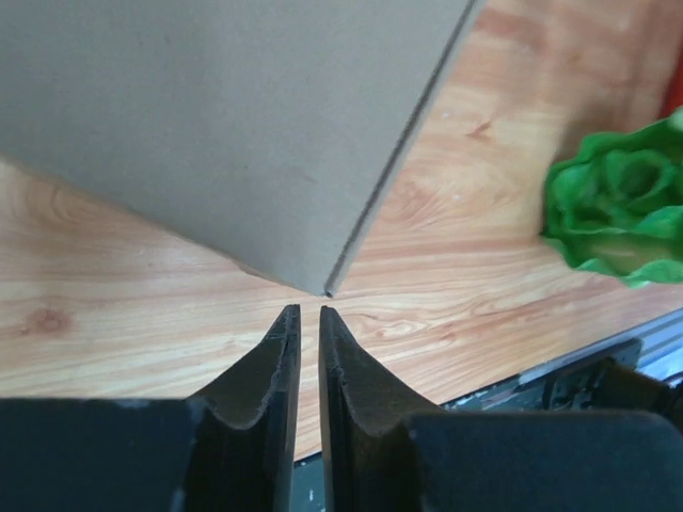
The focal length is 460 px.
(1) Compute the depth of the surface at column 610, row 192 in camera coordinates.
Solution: 34.0cm, roughly.
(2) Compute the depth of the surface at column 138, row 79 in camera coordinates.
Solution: 12.3cm, roughly.
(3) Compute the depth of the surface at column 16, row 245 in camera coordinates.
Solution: 16.0cm, roughly.
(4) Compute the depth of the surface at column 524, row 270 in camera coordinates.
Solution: 38.0cm, roughly.
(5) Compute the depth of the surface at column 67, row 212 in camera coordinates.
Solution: 16.8cm, roughly.
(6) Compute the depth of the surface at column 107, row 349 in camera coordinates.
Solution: 19.1cm, roughly.
